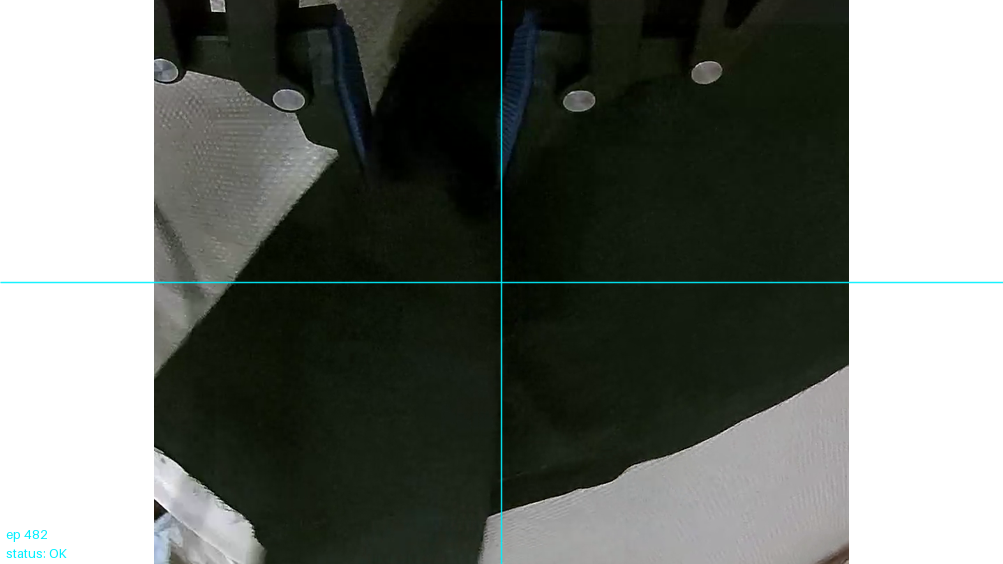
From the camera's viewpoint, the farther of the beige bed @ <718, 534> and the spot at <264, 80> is the beige bed @ <718, 534>.
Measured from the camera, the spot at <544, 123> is 9 centimetres away.
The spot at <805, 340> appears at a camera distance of 16 centimetres.
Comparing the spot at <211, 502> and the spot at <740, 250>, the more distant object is the spot at <211, 502>.
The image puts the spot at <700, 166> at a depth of 13 centimetres.
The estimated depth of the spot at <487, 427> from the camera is 19 centimetres.
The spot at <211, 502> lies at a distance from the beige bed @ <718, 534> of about 41 centimetres.
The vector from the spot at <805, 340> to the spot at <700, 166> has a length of 10 centimetres.
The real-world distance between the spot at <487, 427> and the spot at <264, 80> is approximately 16 centimetres.
